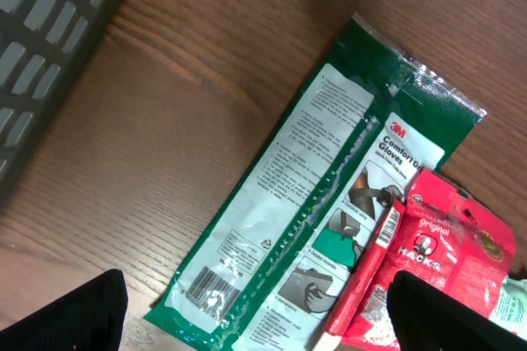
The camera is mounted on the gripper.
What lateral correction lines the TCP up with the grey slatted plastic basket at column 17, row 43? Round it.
5 inches left
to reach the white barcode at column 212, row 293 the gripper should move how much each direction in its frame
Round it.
1 inch left, 5 inches down, 5 inches forward
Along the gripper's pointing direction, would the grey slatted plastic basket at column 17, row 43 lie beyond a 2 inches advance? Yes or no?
yes
